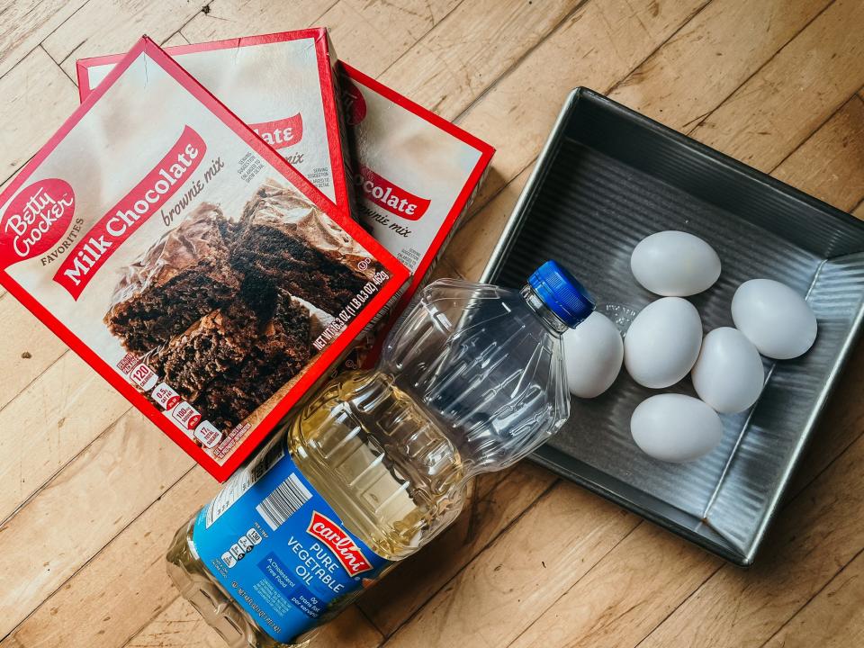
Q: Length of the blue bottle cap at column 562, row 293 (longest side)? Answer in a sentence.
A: End to end, the blue bottle cap at column 562, row 293 spans about 1.4 in.
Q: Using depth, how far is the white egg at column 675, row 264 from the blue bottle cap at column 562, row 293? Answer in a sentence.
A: The real-world distance between the white egg at column 675, row 264 and the blue bottle cap at column 562, row 293 is approximately 5.0 in.
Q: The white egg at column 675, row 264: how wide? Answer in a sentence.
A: For the white egg at column 675, row 264, the width is 1.6 in.
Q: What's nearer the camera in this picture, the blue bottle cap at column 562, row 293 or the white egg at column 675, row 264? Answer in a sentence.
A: Measured from the camera, the closer of the blue bottle cap at column 562, row 293 and the white egg at column 675, row 264 is the blue bottle cap.
